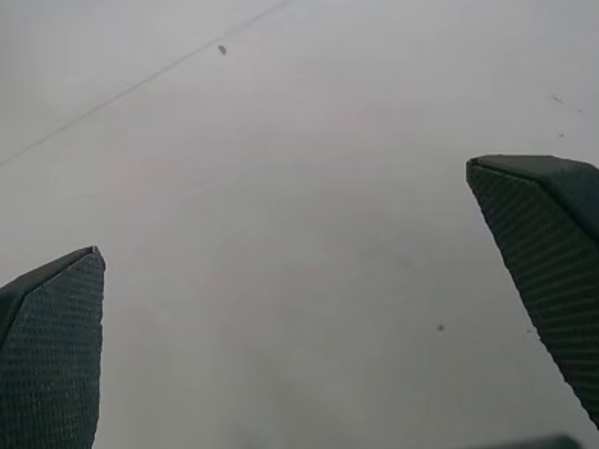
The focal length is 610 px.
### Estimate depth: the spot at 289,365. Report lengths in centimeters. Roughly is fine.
19 centimeters

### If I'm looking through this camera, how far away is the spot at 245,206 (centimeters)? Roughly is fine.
25 centimeters

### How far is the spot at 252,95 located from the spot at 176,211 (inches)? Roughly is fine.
3 inches

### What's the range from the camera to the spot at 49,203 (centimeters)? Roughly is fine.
27 centimeters

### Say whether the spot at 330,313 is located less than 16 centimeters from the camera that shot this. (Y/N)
N

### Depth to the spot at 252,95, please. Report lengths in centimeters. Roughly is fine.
31 centimeters

